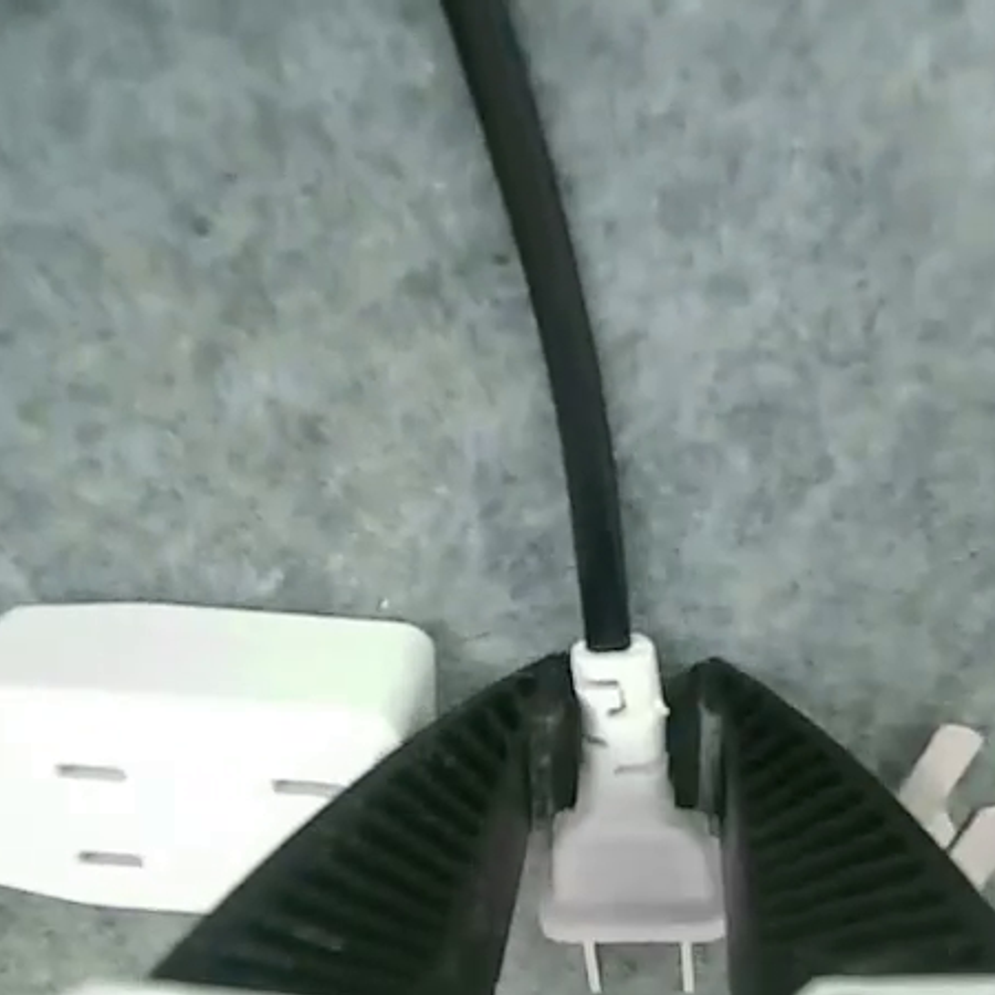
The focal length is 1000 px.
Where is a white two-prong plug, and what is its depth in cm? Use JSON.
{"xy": [629, 852], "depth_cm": 12.5}
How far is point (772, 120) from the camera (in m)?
0.10
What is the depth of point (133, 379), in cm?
11.6
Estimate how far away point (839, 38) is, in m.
0.10
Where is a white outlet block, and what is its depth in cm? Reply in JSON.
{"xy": [173, 750], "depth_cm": 12.2}
